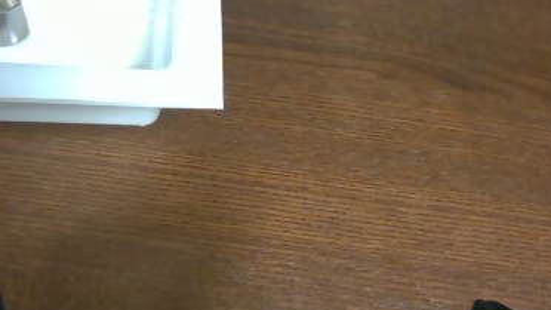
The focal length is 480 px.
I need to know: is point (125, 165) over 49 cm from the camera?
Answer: nope
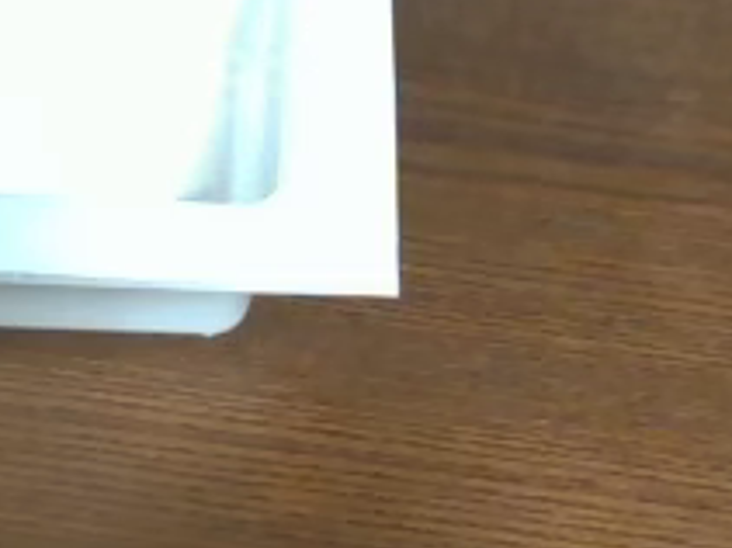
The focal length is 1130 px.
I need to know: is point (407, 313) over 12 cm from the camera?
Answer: yep
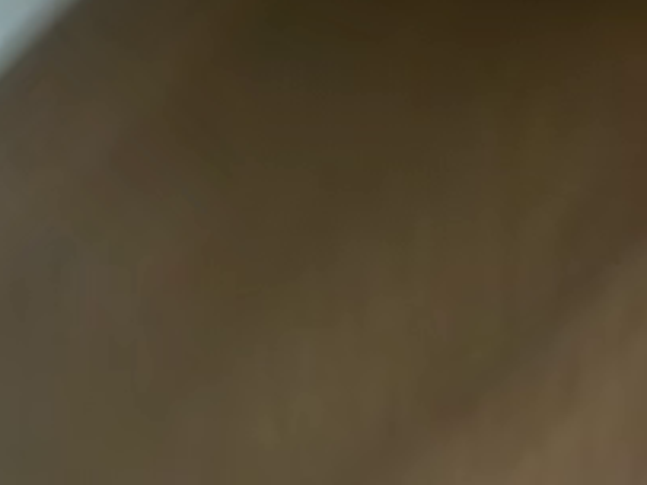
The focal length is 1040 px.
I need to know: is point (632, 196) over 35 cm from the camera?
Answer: yep
